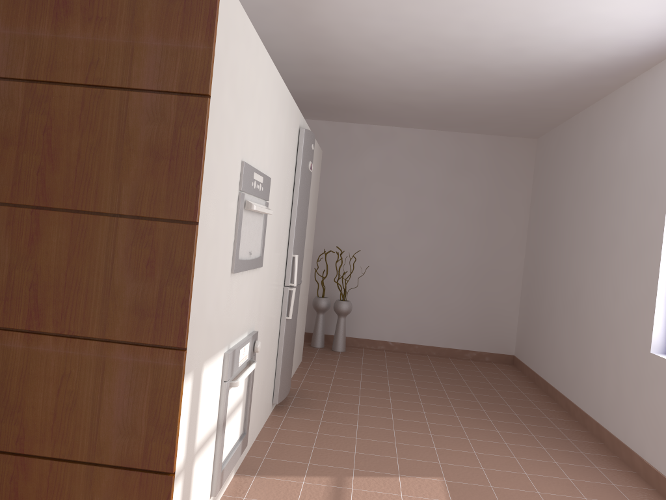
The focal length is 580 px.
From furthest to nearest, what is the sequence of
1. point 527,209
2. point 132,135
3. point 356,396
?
point 527,209 → point 356,396 → point 132,135

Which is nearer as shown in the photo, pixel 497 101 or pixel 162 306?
pixel 162 306

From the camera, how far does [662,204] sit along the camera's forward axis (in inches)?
135

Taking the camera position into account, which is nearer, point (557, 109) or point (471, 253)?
point (557, 109)

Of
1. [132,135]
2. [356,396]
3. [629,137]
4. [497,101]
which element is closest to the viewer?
[132,135]

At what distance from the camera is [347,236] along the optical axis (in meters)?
6.50

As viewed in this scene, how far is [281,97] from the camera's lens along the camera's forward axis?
307 centimetres

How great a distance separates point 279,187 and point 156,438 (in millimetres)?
1761

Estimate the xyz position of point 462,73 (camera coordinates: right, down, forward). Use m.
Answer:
(0.96, -1.30, 4.25)

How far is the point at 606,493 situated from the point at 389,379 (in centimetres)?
226

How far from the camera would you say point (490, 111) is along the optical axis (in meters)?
5.30

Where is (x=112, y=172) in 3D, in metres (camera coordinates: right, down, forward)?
(-0.70, -0.25, 1.83)

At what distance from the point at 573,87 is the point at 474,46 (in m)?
1.12

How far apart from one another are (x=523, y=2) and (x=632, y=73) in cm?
138

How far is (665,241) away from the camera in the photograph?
338 cm

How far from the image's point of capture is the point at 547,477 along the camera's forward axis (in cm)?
318

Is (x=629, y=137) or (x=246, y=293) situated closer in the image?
(x=246, y=293)

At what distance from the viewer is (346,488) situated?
2.78 metres

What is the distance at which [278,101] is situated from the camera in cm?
299

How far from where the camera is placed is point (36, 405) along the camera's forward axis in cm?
186

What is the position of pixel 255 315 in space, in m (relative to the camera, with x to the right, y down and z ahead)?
(-0.39, 0.33, 2.95)

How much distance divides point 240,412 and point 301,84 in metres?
3.19

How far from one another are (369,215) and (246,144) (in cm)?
418
